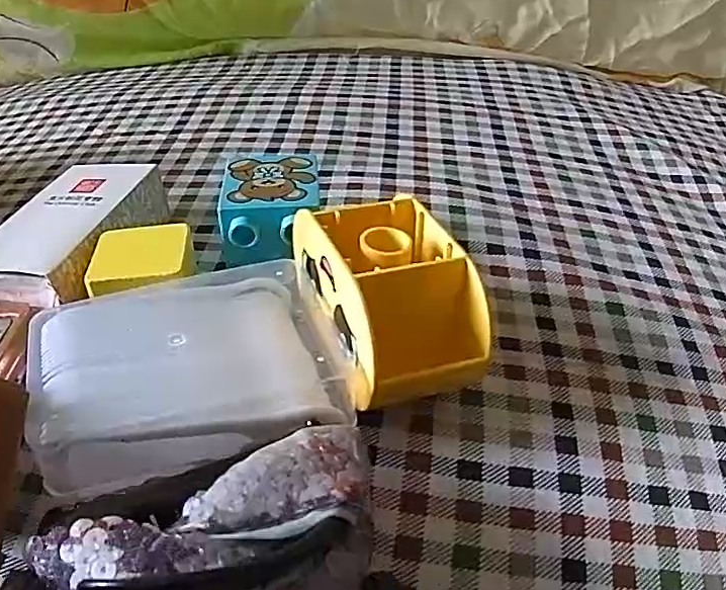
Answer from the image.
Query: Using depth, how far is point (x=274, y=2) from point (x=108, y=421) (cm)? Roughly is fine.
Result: about 33 cm
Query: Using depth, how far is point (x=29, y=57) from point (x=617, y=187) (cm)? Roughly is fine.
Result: about 40 cm
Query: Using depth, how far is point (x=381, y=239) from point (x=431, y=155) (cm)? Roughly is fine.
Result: about 14 cm
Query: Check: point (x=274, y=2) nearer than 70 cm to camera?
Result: yes
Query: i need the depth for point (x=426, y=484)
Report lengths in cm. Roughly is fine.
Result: about 15 cm
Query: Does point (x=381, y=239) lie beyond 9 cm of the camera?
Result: yes
